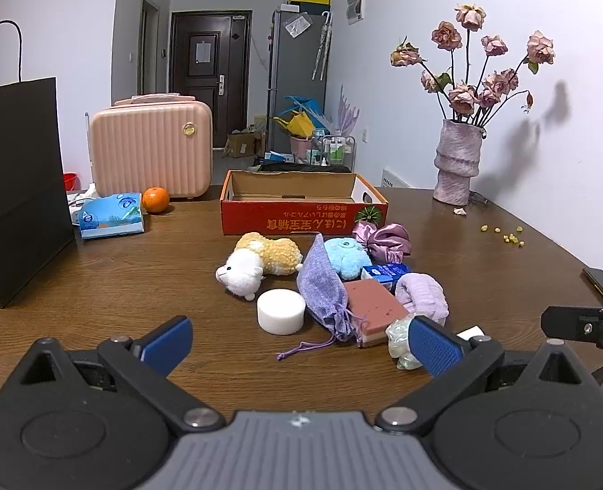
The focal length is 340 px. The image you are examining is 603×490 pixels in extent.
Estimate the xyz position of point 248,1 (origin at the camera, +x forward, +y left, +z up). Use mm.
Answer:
(3948, 776, 3516)

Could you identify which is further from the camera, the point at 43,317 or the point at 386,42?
the point at 386,42

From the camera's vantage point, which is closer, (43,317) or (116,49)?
(43,317)

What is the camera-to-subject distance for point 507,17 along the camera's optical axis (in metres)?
0.77

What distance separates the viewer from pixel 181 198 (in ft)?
2.66

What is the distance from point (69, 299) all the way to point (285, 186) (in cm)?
57.9

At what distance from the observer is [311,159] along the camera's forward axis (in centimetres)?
273.5

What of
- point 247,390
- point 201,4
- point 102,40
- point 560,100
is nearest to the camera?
point 247,390

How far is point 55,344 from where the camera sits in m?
0.08

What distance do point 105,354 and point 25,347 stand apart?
403 mm

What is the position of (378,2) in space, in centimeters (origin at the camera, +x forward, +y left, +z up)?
(175.5, -50.2, 157.4)

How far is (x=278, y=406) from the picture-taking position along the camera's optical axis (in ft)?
1.03

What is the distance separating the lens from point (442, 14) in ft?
3.72

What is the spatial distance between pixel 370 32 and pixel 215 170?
249.9cm

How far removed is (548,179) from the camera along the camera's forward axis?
2.475 ft

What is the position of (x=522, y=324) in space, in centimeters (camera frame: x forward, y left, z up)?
(44.0, -34.5, -12.7)

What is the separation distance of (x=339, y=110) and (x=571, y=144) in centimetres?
230.9

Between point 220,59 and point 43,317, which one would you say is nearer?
point 43,317

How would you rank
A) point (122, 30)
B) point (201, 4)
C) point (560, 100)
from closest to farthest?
1. point (560, 100)
2. point (122, 30)
3. point (201, 4)

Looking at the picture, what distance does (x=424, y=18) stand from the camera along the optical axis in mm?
1290

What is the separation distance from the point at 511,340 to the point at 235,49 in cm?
508.4

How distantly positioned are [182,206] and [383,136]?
4.908 ft

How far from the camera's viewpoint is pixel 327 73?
3.07 metres
